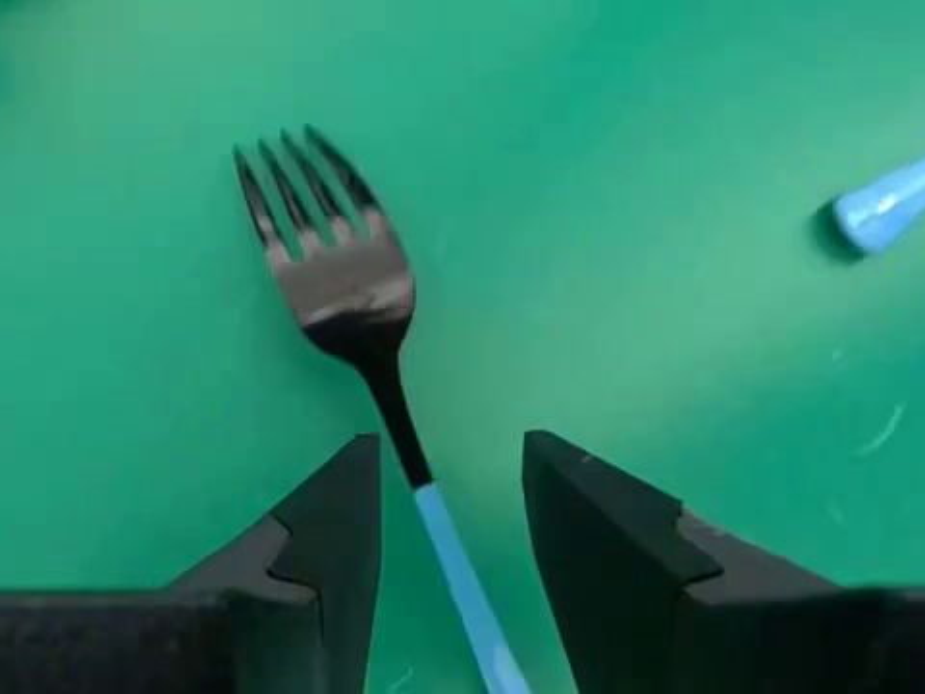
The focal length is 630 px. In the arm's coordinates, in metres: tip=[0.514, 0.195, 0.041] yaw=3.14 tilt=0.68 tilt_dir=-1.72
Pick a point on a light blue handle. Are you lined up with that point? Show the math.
Light blue handle: at (457, 571)
Spot straight below the gripper: (425, 471)
Offset right in the picture ≈ 0.007 m
Offset up in the picture ≈ -0.020 m
Picture right, in the arm's axes = (cos(yaw), sin(yaw)) = (cos(3.14), sin(3.14)) = (-1.000, 0.002)
Picture up, in the arm's axes = (-sin(yaw), cos(yaw)) = (-0.002, -1.000)
Move = offset right · picture right + offset up · picture up = 0.007 · (-1.000, 0.002) + (-0.020) · (-0.002, -1.000) = (-0.007, 0.020) m
New position = tip + move = (0.514, 0.195) + (-0.007, 0.020) = (0.507, 0.215) m
Length of the move = √((-0.007)² + 0.020²) = 0.021 m
Lined up (within 0.02 m)? 0.021 ≥ 0.02, so no
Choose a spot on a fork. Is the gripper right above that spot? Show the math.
Fork: at (340, 270)
Spot straight below the gripper: (425, 471)
Offset right in the picture ≈ -0.019 m
Offset up in the picture ≈ 0.041 m
Picture right, in the arm's axes = (cos(yaw), sin(yaw)) = (cos(3.14), sin(3.14)) = (-1.000, 0.002)
Picture up, in the arm's axes = (-sin(yaw), cos(yaw)) = (-0.002, -1.000)
Move = offset right · picture right + offset up · picture up = -0.019 · (-1.000, 0.002) + 0.041 · (-0.002, -1.000) = (0.019, -0.041) m
New position = tip + move = (0.514, 0.195) + (0.019, -0.041) = (0.533, 0.154) m
Length of the move = √(0.019² + (-0.041)²) = 0.045 m
Lined up (within 0.02 m)? 0.045 ≥ 0.02, so no
